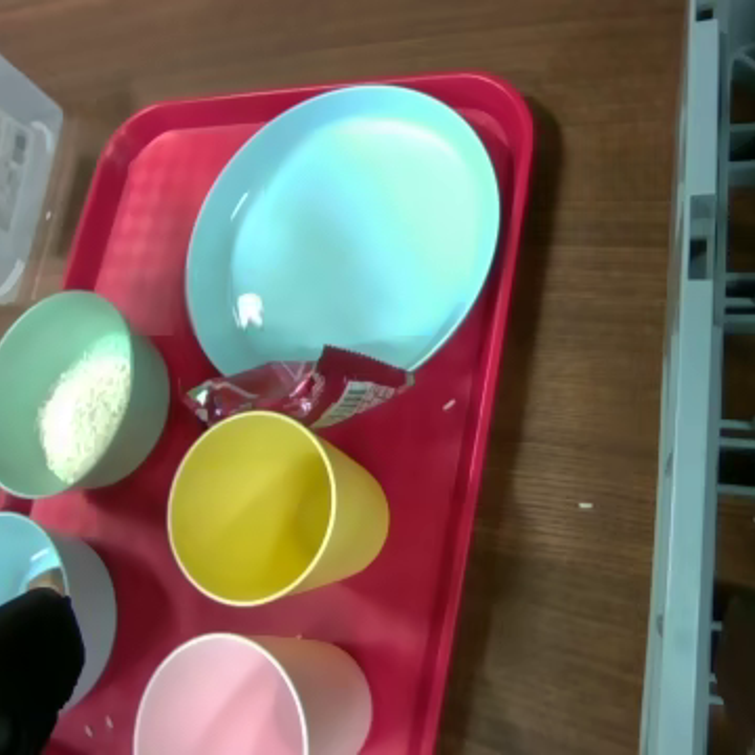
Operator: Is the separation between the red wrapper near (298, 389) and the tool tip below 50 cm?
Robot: Yep
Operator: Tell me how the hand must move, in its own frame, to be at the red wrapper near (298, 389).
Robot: 4.2 cm left, then 5.7 cm down, then 19.5 cm forward
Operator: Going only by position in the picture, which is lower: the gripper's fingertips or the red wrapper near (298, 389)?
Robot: The gripper's fingertips
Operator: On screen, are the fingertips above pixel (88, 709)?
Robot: Yep
